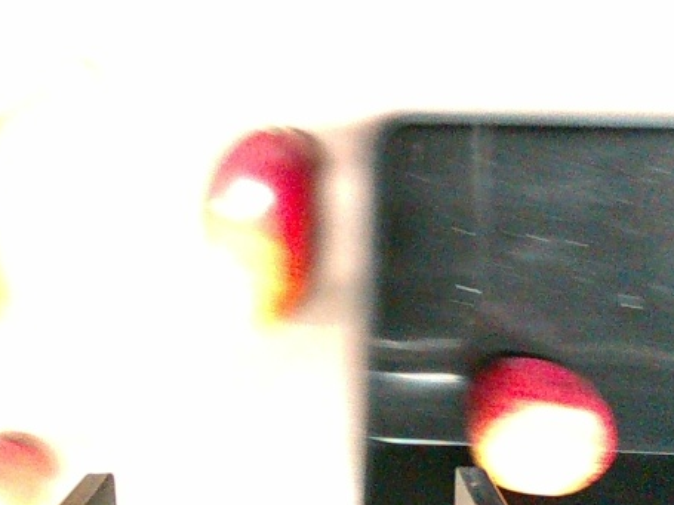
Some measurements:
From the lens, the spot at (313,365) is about 0.369 metres away.
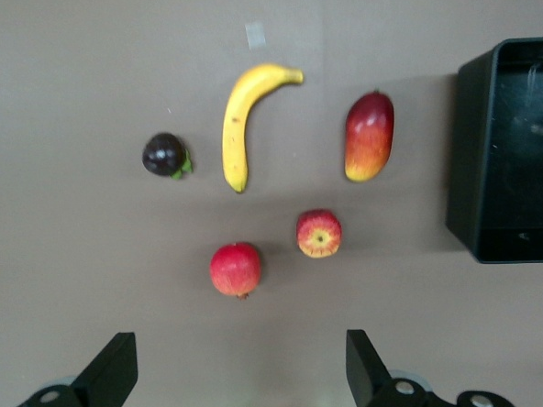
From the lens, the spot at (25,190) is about 0.560 metres away.
